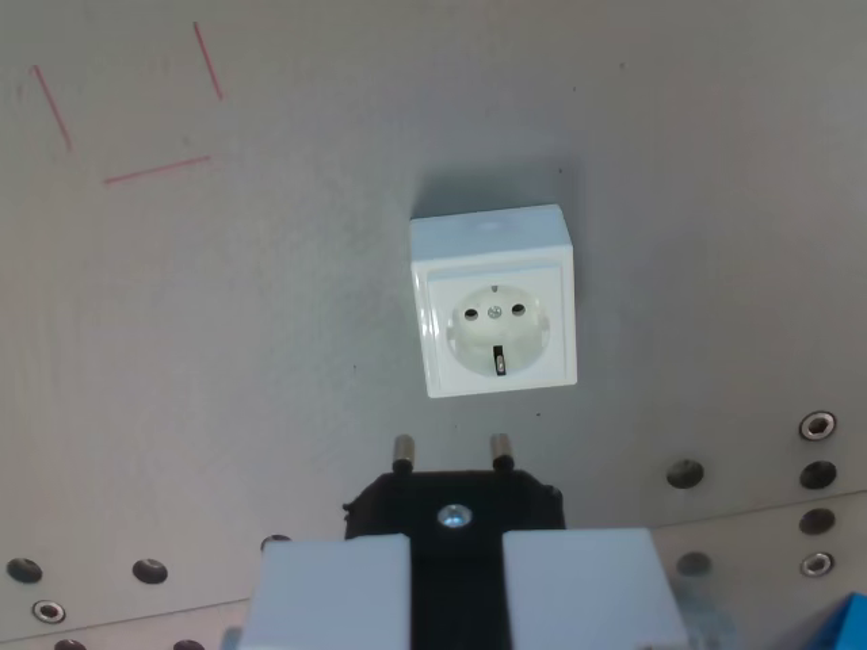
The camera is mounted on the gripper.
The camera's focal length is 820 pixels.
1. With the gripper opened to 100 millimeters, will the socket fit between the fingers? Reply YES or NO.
YES
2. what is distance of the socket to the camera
305 millimeters
